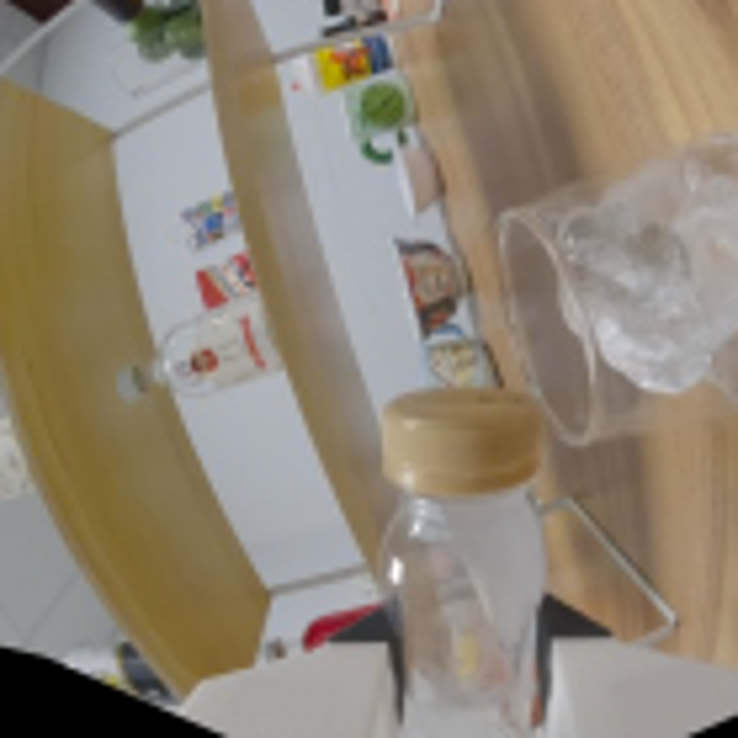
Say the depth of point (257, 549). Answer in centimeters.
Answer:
218.2 cm
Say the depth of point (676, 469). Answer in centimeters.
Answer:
19.0 cm
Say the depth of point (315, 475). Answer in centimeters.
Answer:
217.7 cm
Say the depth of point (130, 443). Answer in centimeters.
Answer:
30.5 cm
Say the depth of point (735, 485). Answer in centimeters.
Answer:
14.1 cm
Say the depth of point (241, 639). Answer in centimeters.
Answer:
33.4 cm
